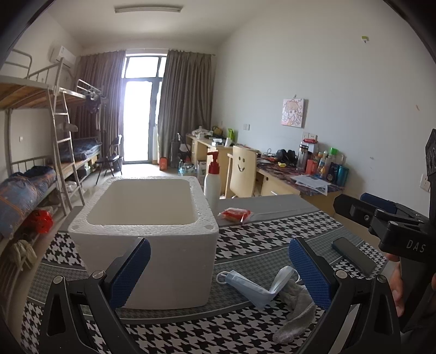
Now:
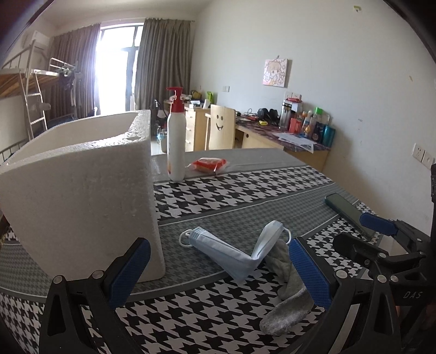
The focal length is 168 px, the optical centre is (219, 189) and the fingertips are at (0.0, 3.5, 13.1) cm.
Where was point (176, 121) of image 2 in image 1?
[212, 181]
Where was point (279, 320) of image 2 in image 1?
[286, 333]
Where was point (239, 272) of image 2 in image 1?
[261, 302]
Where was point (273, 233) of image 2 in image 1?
[286, 275]
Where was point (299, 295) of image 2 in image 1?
[300, 316]
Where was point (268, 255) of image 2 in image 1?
[281, 290]
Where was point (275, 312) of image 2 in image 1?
[283, 328]
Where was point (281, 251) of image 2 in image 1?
[291, 288]
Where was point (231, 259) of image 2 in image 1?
[256, 293]
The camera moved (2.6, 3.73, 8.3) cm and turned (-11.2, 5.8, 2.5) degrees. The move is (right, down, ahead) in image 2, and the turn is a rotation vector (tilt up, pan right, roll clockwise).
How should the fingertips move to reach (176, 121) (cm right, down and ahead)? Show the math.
Same point in image 1: (212, 181)
Lens distortion: too large to triangulate
Depth by eye ≈ 29.1 cm
Right of the camera ≈ -8.1 cm
Down from the camera ≈ -12.9 cm
Offset = (right, down, depth) - fingertips = (-8.1, -12.9, 29.1) - (0.0, 3.5, 13.1) = (-8.1, -16.4, 16.0) cm
Between the fingers? no
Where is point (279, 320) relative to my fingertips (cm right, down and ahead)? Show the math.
Same point in image 1: (286, 333)
Lens distortion: too large to triangulate
Depth by eye ≈ 11.7 cm
Right of the camera ≈ 5.7 cm
Down from the camera ≈ 12.6 cm
Offset = (right, down, depth) - fingertips = (5.7, 12.6, 11.7) - (0.0, 3.5, 13.1) = (5.7, 9.1, -1.4) cm
Between the fingers? no
